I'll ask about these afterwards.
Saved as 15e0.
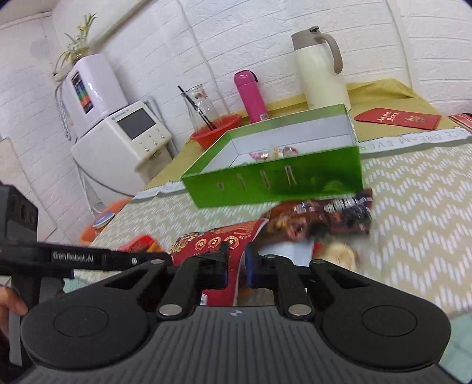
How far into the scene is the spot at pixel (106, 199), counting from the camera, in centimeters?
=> 92.8
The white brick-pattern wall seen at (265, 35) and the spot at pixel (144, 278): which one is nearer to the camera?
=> spot at pixel (144, 278)
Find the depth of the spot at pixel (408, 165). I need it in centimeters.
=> 24.7
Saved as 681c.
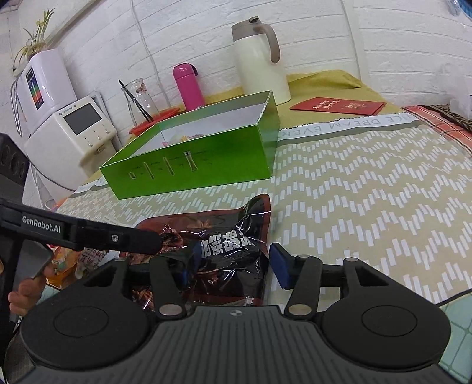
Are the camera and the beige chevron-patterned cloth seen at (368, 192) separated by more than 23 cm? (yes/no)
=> no
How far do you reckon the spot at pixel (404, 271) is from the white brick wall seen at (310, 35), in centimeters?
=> 67.2
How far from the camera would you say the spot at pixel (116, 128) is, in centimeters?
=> 80.8
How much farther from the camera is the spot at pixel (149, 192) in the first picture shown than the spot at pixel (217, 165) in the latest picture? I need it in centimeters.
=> 31.9
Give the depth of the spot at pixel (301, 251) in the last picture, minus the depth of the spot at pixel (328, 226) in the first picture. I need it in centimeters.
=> -4.2
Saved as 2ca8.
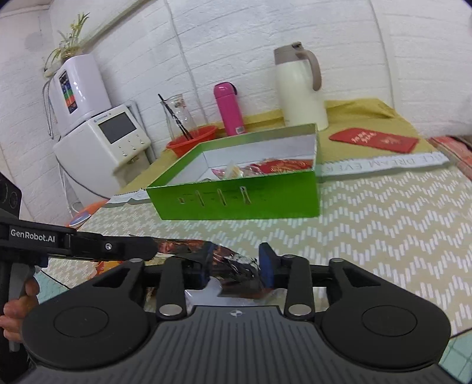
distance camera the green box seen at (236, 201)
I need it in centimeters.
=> 29.8
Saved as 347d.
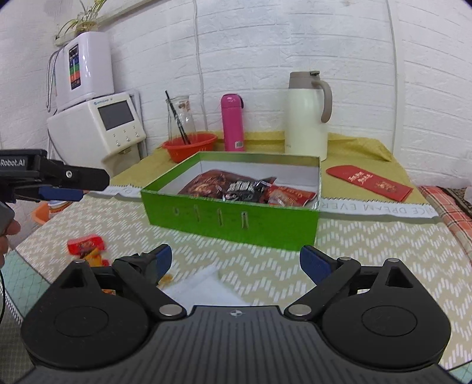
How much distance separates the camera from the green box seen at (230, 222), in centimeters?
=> 29.4
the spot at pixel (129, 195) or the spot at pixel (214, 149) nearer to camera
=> spot at pixel (129, 195)
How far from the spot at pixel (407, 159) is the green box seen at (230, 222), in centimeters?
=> 68.1
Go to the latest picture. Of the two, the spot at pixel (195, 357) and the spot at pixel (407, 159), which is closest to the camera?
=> spot at pixel (195, 357)
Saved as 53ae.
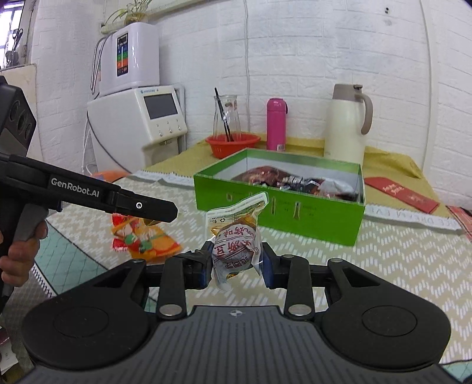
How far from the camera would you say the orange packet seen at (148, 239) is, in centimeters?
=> 28.6
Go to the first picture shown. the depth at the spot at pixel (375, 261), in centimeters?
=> 16.9
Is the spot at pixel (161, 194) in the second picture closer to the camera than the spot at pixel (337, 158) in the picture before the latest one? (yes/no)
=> yes
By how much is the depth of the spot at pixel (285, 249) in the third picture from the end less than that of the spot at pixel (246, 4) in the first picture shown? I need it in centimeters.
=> 27.2
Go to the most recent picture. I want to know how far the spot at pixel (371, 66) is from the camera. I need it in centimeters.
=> 52.6
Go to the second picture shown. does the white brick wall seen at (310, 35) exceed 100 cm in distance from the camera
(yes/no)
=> no
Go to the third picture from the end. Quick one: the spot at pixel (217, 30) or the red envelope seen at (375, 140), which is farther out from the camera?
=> spot at pixel (217, 30)
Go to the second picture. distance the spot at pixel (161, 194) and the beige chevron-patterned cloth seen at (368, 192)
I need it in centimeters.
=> 27.1
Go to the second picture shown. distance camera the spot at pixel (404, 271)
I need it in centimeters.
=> 11.1
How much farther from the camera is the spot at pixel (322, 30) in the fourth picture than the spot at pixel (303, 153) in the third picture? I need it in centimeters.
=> 7.2
